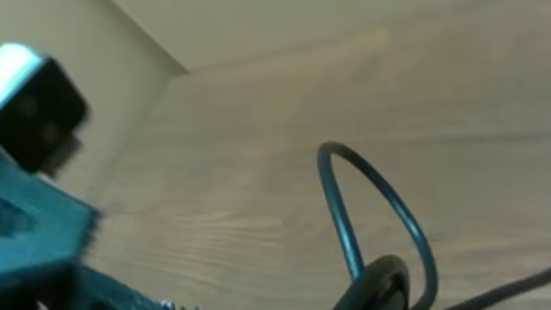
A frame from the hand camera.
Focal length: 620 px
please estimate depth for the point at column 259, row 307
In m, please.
0.572
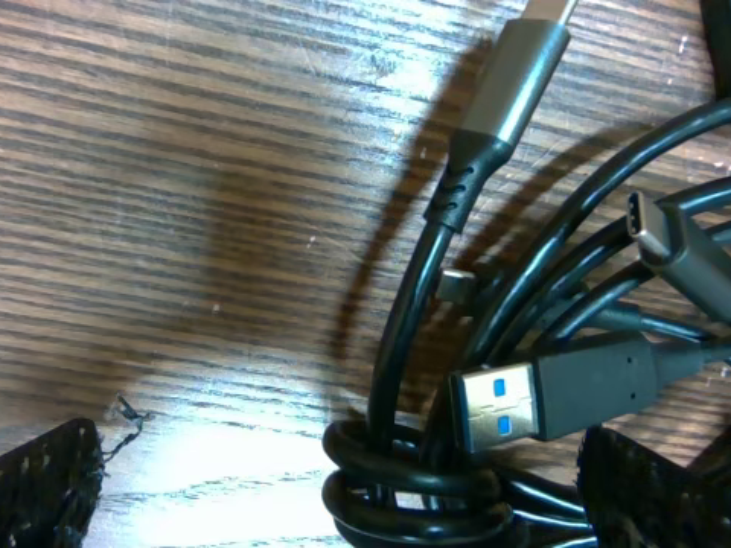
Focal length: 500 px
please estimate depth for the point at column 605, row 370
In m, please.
0.083
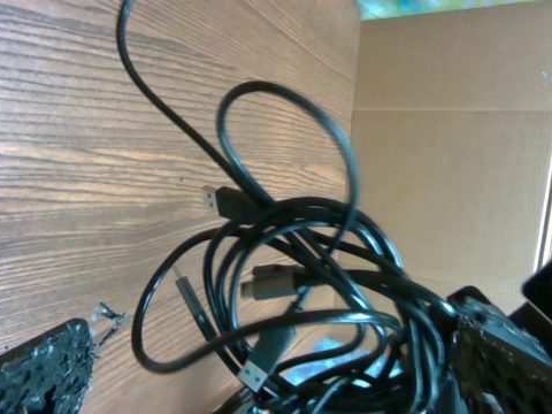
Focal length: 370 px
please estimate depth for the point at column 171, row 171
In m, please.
0.414
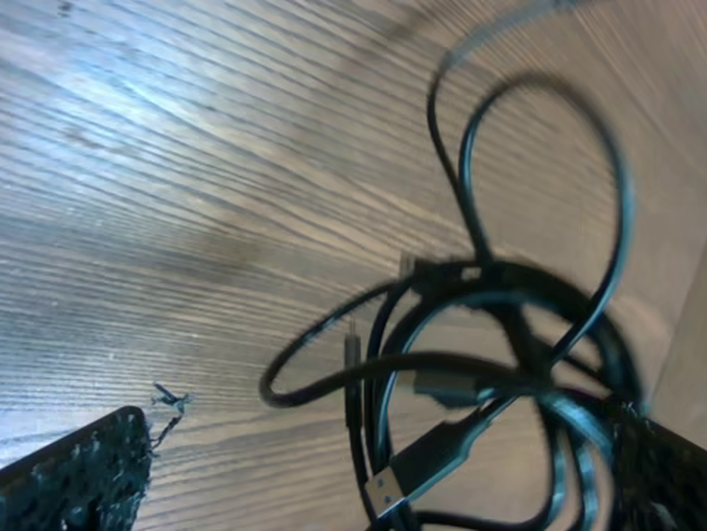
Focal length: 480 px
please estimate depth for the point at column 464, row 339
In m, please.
0.425
